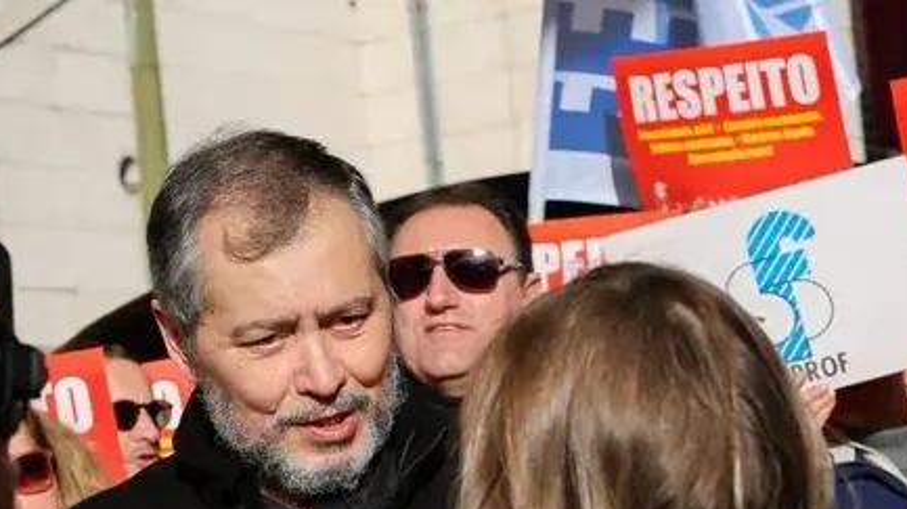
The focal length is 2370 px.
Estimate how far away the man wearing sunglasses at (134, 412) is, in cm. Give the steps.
Opposite edges: (114, 346), (139, 472)
Actual size: about 33.7 cm
Size in pixels = sqrt((139 - 114)^2 + (472 - 346)^2) = 128 px
Distance = focal length * actual size / size in pixels = 2370 * 33.7 / 128 = 624.0 cm
